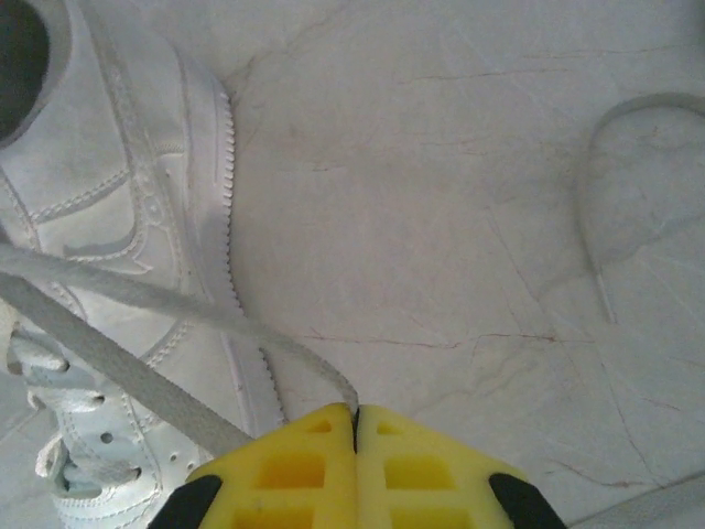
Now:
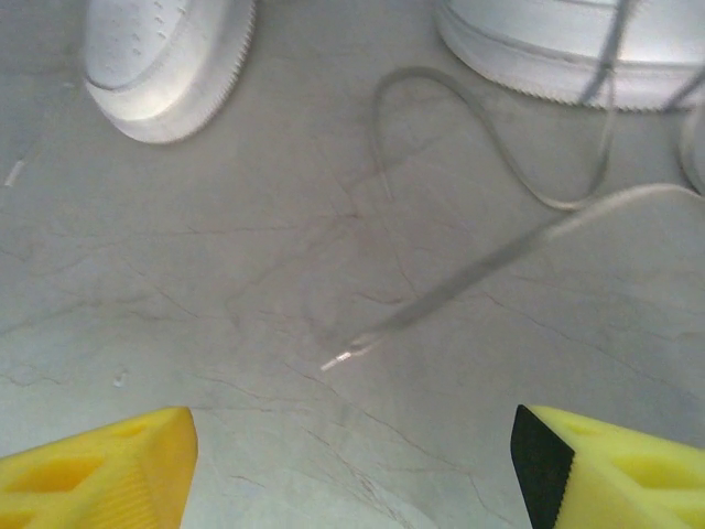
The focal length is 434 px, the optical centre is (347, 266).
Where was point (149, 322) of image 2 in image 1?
hidden
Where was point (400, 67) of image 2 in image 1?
[628, 91]
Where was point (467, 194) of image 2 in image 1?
out of view
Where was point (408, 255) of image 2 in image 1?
[640, 412]
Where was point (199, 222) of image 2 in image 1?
[326, 323]
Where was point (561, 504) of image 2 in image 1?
on the gripper
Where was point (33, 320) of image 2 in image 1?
hidden
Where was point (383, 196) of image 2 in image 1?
[599, 311]
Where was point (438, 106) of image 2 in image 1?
[700, 160]
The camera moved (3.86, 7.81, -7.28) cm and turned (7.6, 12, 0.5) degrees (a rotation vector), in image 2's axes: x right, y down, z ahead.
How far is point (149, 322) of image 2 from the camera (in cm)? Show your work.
In image 1: hidden, so can't triangulate
Estimated depth ≈ 24.6 cm
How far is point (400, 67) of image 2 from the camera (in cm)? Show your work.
In image 1: (628, 91)
Lens distortion: small
Corrected for the turn = (628, 91) rotated by (-7.6, -12, -0.5) degrees = (504, 167)
Parallax in x = 504 − 400 = 104 px
Pixels from centre = 504 − 347 = 157 px
Depth = (focal length × move right − pixels from centre × move ahead) ÷ parallax = (434 × 3.86 − 157 × (-7.28)) ÷ 104 = (1675.24 − (-1142.96)) ÷ 104 = 2818.2 ÷ 104 = 27.1 cm
